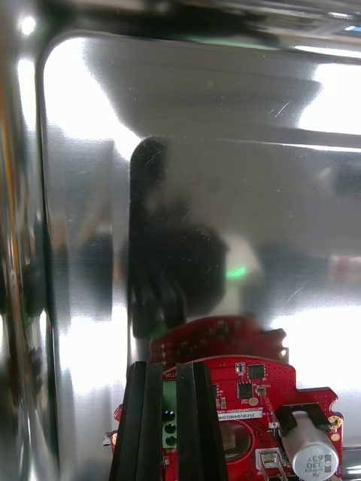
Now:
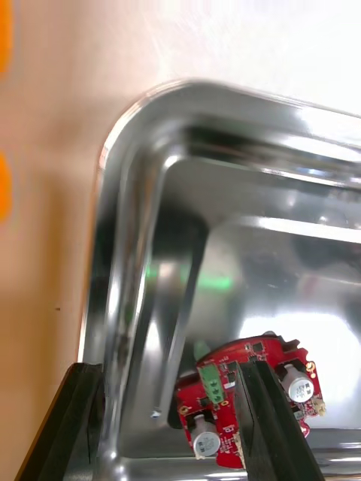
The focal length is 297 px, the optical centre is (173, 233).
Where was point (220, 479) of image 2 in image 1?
out of view
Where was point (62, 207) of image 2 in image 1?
out of view
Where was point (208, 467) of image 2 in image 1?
out of view
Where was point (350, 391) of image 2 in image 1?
out of view
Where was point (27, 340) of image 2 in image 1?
out of view
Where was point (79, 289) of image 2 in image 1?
out of view
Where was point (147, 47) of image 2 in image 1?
out of view
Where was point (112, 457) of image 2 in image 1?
out of view
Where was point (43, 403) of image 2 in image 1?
out of view
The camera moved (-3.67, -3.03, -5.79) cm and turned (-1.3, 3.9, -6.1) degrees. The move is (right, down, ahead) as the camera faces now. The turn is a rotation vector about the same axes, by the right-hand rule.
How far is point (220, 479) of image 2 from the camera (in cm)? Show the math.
In image 1: out of view, so can't triangulate
Depth ≈ 21.3 cm
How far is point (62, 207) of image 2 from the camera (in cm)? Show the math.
In image 1: out of view, so can't triangulate
Depth ≈ 14.4 cm
